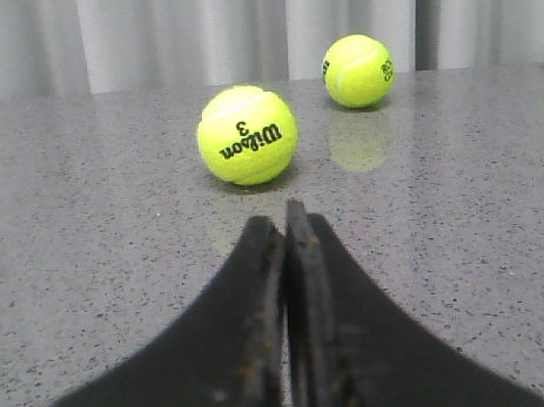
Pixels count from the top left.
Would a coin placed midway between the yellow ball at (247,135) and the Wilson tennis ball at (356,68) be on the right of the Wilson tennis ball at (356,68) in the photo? no
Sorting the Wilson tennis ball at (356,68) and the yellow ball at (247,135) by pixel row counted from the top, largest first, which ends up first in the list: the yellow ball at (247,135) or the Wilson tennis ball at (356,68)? the yellow ball
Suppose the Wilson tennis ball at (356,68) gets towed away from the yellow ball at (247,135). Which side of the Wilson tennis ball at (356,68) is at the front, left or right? right
